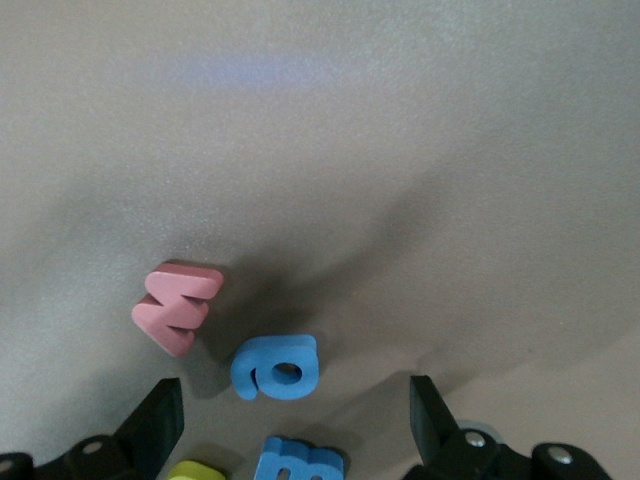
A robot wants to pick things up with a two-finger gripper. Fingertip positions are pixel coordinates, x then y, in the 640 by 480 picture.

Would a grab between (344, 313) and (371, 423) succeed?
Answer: No

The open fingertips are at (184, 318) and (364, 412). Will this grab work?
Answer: No

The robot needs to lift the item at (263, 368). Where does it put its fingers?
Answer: [[266, 311], [286, 410]]

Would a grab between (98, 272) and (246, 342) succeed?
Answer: No

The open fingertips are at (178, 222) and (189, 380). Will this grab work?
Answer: Yes

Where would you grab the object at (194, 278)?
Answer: [[169, 362], [189, 241]]

